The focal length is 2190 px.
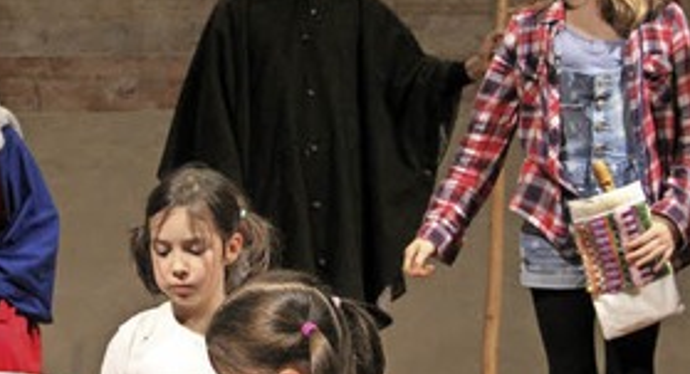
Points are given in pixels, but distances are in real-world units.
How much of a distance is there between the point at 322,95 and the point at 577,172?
43.8 inches

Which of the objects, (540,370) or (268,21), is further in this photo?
(540,370)

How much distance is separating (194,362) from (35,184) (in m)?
2.25

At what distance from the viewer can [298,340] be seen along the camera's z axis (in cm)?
318

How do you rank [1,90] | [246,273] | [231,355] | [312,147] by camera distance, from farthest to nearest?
[1,90]
[312,147]
[246,273]
[231,355]

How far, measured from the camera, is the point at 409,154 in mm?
6014

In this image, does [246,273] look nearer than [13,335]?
Yes

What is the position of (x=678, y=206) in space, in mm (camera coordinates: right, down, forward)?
(752, 45, 4958)

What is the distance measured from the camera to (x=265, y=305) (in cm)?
319

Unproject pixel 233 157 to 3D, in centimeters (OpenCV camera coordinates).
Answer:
(-30, -8, 590)

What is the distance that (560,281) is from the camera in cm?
503

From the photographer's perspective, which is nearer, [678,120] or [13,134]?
[678,120]

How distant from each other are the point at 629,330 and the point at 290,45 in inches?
59.7

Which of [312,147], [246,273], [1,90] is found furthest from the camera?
[1,90]

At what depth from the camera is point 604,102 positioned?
16.5ft

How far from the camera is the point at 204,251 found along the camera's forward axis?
14.0 feet

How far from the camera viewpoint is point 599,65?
5029 millimetres

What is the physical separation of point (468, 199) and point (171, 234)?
44.3 inches

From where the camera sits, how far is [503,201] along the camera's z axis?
350 inches

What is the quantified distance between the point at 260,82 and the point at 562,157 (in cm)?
120

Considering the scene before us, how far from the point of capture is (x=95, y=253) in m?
9.23

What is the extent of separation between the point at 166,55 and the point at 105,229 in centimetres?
78

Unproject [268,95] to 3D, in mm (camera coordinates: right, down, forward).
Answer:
(-209, -249, 5974)
